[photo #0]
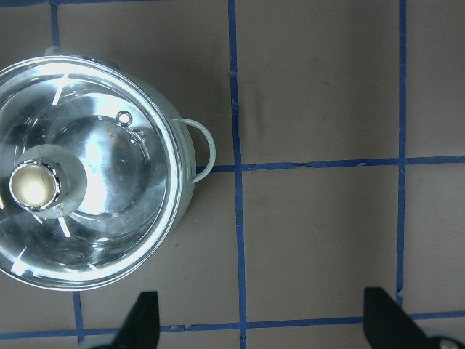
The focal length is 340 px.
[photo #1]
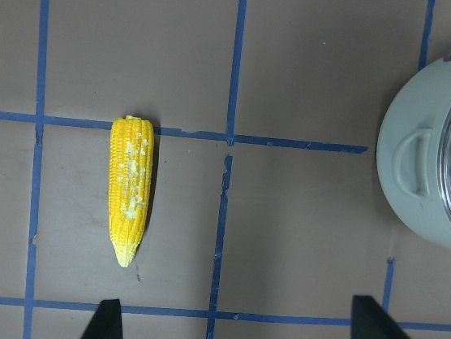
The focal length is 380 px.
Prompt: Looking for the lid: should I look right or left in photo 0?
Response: Left

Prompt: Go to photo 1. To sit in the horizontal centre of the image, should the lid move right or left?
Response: Left

